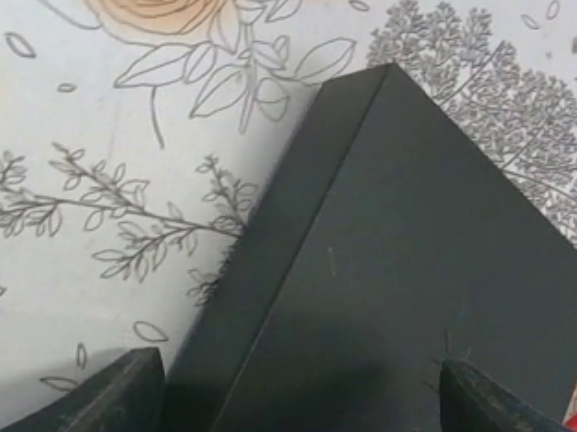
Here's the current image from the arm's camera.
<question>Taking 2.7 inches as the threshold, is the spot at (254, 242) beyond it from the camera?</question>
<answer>yes</answer>
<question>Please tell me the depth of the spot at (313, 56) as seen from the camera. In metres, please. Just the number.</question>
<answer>0.179</answer>
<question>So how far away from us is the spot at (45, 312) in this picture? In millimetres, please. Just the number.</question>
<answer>141</answer>
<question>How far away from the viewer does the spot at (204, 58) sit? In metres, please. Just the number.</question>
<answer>0.163</answer>
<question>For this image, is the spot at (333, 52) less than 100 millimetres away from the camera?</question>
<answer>no</answer>
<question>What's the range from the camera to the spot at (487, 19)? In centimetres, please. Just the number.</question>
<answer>21.3</answer>
